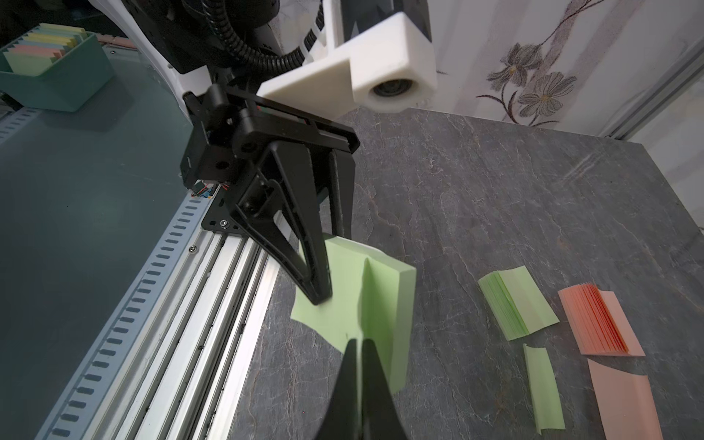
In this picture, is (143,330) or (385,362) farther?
(143,330)

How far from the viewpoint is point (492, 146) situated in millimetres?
519

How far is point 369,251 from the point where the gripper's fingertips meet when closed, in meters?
0.05

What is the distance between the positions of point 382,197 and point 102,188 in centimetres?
45.3

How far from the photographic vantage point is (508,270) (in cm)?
38.0

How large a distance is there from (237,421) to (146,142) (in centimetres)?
45.5

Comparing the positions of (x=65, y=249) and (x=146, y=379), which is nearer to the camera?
(x=146, y=379)

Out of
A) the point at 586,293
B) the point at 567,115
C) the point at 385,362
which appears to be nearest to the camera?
the point at 385,362

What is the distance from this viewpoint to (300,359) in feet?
0.98

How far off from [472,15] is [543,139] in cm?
28.5

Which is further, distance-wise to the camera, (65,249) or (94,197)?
(94,197)

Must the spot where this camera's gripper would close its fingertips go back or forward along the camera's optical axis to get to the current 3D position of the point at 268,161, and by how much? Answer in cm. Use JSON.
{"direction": "forward", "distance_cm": 3.7}

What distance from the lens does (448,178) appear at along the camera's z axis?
1.529 feet

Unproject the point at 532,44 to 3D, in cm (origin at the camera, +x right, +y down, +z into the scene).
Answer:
(34.6, -31.4, 49.2)

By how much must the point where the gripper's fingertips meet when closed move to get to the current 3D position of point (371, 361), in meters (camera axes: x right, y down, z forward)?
(0.004, -0.005, -0.013)

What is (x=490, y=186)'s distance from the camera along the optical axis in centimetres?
46.1

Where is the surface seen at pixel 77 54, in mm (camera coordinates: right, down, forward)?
(-515, -270, 453)

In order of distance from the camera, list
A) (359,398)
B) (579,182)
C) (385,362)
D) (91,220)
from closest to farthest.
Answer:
(359,398), (385,362), (91,220), (579,182)

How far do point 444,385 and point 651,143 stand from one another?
66.3 cm

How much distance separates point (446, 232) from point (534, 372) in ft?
0.65

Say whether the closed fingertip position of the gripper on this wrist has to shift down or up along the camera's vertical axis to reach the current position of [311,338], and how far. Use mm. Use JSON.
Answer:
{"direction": "down", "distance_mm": 95}

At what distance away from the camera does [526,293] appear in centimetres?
35.4

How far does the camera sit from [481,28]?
1.586 ft

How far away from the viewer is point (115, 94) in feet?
1.68

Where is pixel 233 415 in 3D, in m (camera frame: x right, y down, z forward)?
(-0.135, 0.203, 0.267)

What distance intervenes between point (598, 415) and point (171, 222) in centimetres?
60.7

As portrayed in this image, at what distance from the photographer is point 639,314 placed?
359 millimetres
